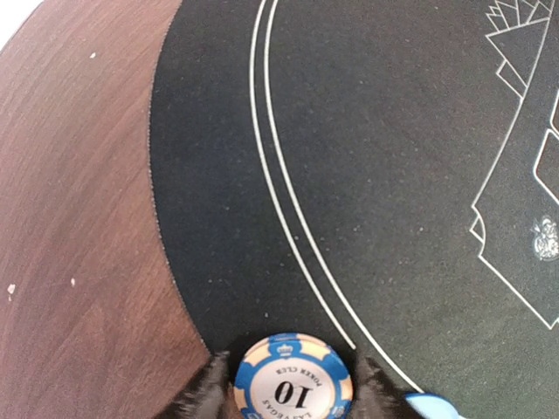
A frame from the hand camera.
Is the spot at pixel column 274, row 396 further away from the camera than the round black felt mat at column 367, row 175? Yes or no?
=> No
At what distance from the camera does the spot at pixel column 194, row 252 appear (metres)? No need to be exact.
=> About 0.10 metres
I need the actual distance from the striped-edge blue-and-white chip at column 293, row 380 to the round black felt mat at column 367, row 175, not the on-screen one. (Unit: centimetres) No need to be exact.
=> About 8 centimetres
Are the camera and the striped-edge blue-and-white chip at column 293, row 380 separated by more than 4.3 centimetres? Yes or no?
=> Yes
